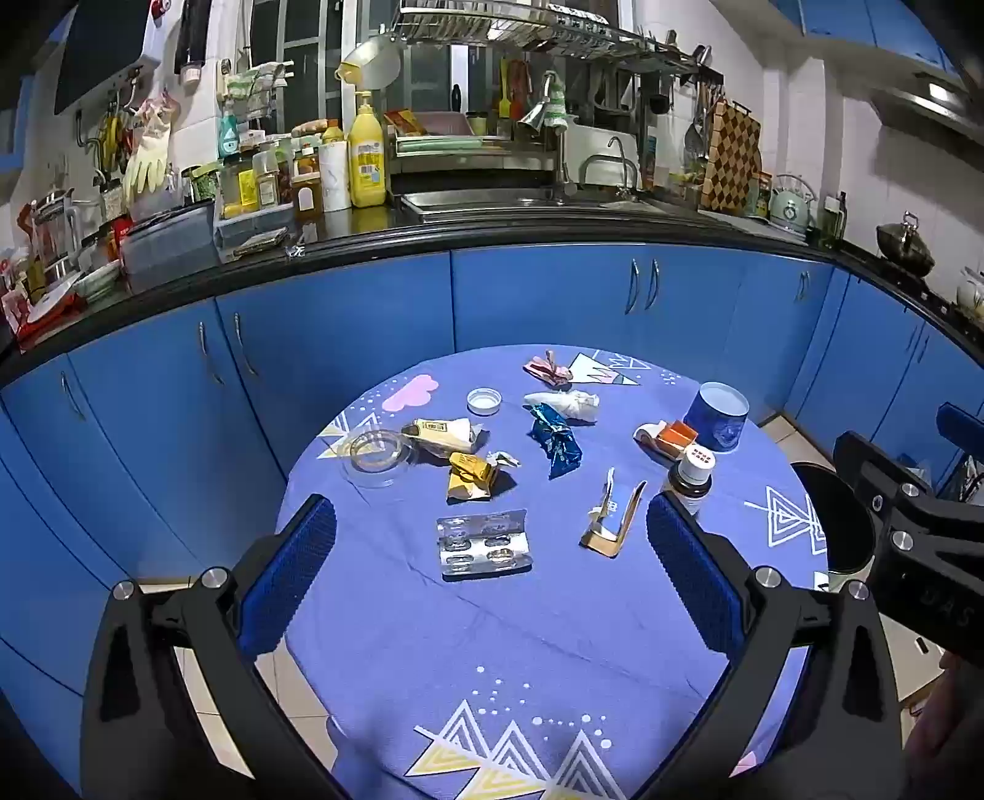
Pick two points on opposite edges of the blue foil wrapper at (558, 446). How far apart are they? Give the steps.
Real size ≈ 7.9 cm
Edge pixels: (539, 404), (569, 471)
Size in pixels = √((569 − 539)² + (471 − 404)²) = 73 px
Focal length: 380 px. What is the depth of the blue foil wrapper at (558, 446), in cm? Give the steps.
Distance = focal length × real size ÷ size in pixels = 380 × 7.9 ÷ 73 = 41.1 cm
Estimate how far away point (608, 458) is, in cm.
39.2
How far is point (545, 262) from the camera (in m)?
0.60
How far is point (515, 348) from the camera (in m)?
0.58
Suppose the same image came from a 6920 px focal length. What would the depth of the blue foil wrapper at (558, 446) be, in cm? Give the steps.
Distance = focal length × real size ÷ size in pixels = 6920 × 7.9 ÷ 73 = 748.9 cm
